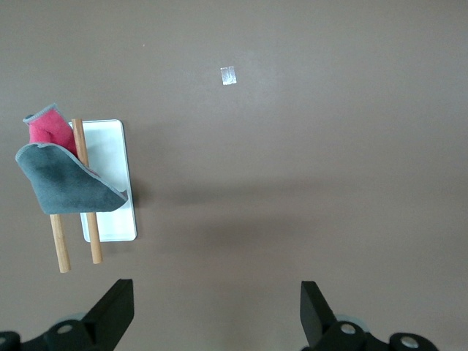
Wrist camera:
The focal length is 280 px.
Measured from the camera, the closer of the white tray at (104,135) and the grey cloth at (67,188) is the grey cloth.
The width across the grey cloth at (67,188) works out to 9 cm.
